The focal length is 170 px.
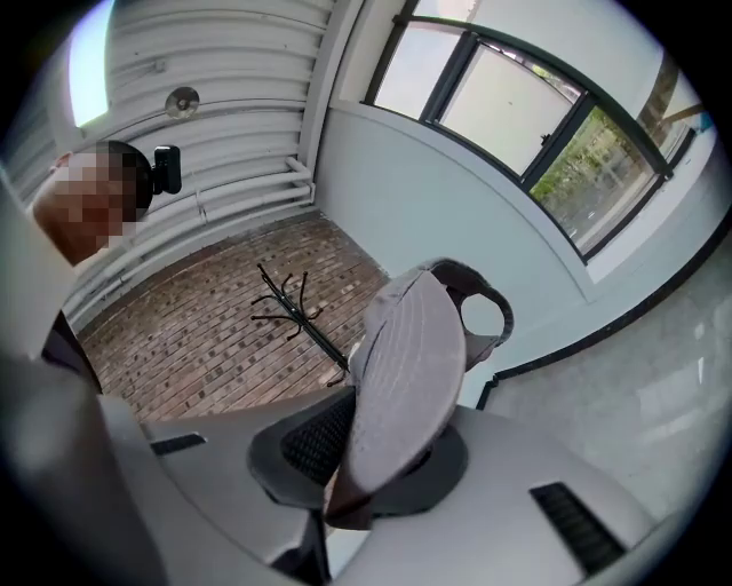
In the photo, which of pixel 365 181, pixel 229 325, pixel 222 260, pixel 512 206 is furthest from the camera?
pixel 365 181

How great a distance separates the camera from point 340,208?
5.715 ft

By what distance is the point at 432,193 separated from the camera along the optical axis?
1076mm

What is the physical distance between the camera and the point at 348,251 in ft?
5.62

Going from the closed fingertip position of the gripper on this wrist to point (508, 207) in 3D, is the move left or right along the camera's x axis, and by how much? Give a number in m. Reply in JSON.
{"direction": "right", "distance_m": 0.879}

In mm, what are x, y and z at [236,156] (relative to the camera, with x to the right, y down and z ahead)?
(-1160, -1287, 1107)

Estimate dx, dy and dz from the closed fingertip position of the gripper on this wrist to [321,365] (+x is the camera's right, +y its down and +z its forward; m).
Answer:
(-0.258, 0.388, 0.948)

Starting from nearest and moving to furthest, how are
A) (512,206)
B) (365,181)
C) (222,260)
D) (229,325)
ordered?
(512,206) < (229,325) < (222,260) < (365,181)

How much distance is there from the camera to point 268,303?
1152mm

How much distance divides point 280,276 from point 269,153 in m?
1.30

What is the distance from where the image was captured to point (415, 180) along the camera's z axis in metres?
1.10

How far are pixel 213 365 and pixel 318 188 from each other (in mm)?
1997

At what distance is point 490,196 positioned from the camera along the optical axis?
2.746 ft

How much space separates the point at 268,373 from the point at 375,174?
1.67 meters

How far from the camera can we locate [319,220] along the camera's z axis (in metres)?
1.85

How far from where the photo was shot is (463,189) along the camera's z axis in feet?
3.03

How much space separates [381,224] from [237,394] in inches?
65.77

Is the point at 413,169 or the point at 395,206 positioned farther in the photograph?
the point at 395,206

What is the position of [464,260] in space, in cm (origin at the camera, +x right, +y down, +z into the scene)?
(74.8, -26.9, 115.5)

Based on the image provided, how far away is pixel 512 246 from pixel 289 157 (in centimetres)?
221.1

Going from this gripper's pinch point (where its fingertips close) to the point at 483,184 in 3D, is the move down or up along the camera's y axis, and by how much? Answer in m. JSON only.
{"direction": "up", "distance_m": 0.741}

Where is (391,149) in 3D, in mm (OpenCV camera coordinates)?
(216, -1121, 1075)

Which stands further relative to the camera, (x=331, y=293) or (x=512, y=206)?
(x=331, y=293)

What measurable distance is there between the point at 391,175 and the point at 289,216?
3.822ft

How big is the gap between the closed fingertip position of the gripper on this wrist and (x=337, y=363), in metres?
0.77

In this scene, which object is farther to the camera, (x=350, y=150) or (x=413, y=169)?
(x=350, y=150)

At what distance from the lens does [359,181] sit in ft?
4.64
